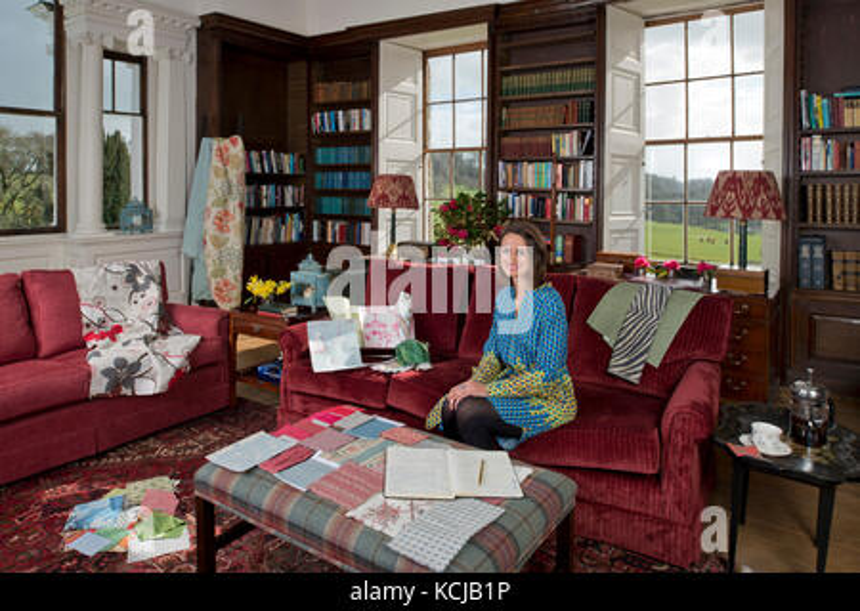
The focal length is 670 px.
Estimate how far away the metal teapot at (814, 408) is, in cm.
230.9
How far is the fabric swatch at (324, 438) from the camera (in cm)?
238.1
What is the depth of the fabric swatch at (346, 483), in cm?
202.3
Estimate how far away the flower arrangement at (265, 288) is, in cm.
441.8
